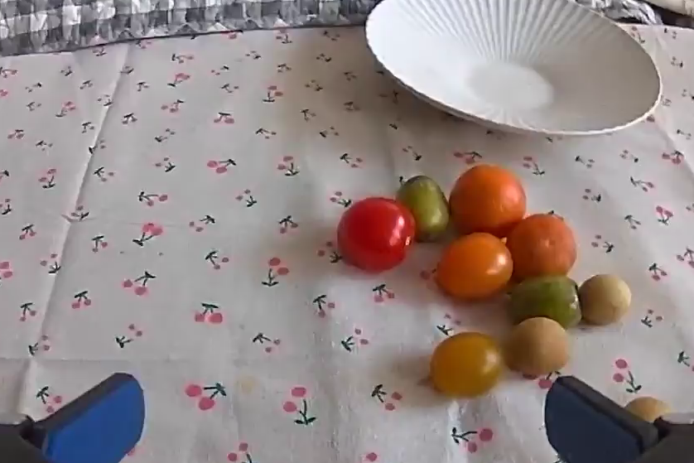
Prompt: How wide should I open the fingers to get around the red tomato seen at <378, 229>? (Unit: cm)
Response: 3.6 centimetres

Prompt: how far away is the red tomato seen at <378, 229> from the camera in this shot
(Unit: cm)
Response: 30.5 centimetres

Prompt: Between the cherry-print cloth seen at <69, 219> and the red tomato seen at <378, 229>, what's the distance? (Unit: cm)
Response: 18.2 centimetres

